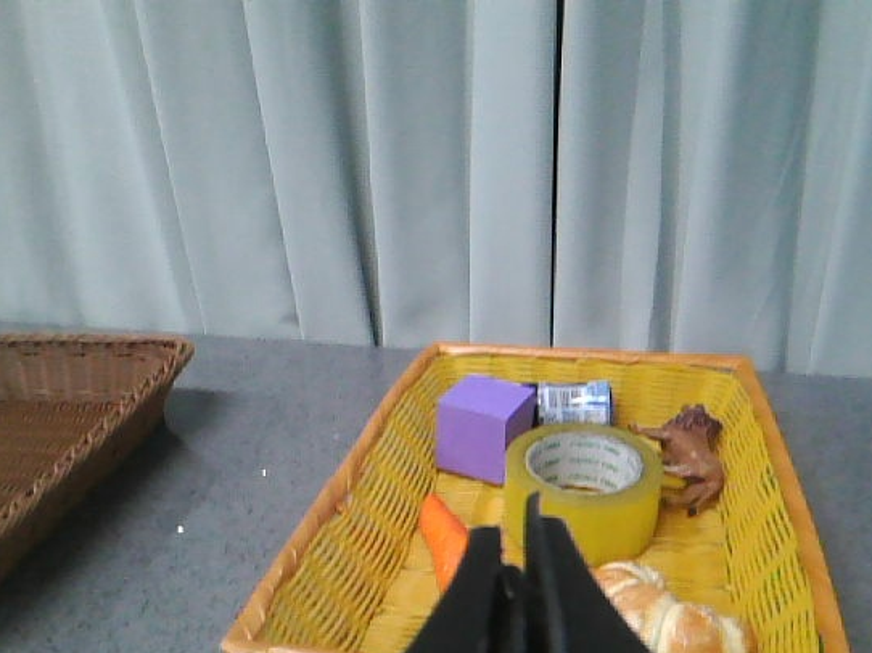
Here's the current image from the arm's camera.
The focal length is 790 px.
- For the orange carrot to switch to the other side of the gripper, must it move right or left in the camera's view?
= right
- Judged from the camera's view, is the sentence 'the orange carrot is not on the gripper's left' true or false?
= false
